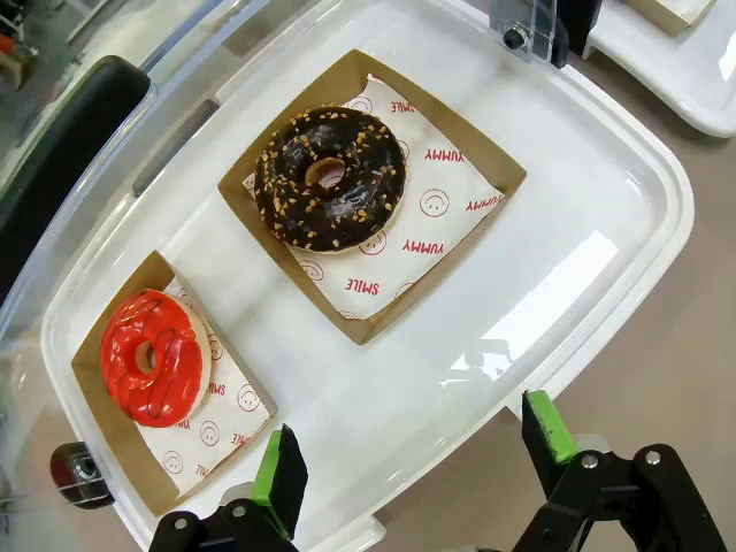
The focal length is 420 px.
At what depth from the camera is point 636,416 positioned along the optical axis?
0.686 ft

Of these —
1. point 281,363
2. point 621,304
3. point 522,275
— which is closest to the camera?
point 621,304

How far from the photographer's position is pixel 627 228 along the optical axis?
216 mm

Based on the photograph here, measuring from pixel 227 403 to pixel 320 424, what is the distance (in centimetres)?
6.5

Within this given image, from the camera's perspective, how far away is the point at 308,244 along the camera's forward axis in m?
0.23

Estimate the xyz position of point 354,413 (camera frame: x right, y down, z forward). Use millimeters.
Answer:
(-7, 79, 241)

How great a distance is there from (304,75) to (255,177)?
0.10 meters

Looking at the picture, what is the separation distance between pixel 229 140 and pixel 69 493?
298 millimetres

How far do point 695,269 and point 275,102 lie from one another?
0.32 meters

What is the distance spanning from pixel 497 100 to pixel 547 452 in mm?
221

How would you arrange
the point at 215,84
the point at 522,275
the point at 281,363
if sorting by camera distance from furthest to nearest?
the point at 215,84, the point at 281,363, the point at 522,275

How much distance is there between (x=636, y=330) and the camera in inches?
8.50

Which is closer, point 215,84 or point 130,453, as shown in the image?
point 130,453

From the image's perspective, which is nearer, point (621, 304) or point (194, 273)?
point (621, 304)

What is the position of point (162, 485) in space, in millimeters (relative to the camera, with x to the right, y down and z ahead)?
(-149, 150, 255)

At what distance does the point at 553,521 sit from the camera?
69 mm

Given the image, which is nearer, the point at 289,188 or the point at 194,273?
the point at 289,188

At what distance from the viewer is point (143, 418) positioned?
0.25 m

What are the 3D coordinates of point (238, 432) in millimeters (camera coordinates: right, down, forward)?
(-84, 99, 253)

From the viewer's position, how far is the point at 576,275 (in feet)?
0.73

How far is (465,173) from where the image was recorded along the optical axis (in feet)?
0.79

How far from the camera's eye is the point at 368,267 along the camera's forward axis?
0.25 metres

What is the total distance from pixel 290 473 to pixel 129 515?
248 mm
